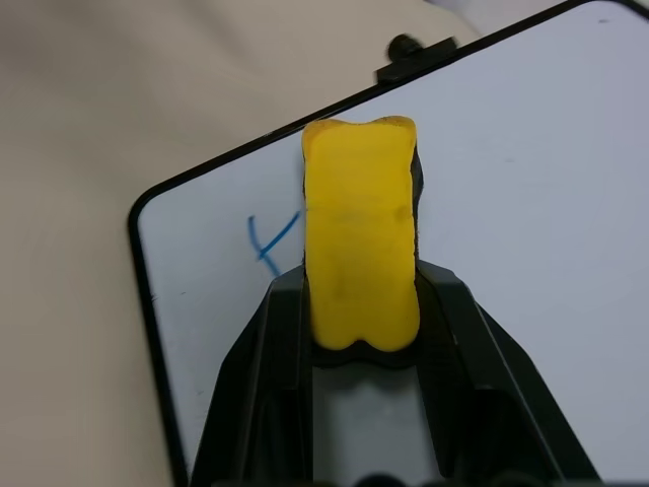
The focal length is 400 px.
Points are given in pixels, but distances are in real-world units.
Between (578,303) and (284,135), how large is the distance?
0.345 ft

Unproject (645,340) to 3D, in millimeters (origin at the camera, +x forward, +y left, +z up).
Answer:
(93, -77, -23)

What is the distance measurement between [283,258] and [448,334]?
6.4 cm

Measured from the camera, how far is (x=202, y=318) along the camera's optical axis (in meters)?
0.117

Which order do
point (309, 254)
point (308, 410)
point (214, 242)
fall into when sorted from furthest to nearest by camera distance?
point (214, 242)
point (309, 254)
point (308, 410)

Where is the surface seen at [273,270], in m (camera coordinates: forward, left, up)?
(0.121, 0.014, -0.008)

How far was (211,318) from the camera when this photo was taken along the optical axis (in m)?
0.117

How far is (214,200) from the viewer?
13.7 centimetres

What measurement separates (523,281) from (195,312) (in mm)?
92

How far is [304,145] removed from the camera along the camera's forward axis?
0.354ft

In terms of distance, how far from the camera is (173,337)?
0.116m

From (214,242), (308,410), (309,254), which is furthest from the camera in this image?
(214,242)

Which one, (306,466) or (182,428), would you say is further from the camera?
(182,428)

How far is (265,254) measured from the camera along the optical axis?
12.4 centimetres

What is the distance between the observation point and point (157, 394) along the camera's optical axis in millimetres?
112

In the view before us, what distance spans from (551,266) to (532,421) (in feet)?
0.191

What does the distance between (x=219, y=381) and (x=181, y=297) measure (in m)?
0.062

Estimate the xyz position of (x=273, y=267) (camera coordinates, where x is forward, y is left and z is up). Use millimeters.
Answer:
(122, 14, -7)

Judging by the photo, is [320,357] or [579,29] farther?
[579,29]

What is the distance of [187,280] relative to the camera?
124 millimetres

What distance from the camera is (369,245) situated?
0.300 feet

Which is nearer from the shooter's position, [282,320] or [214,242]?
[282,320]

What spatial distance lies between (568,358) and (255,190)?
0.334 feet
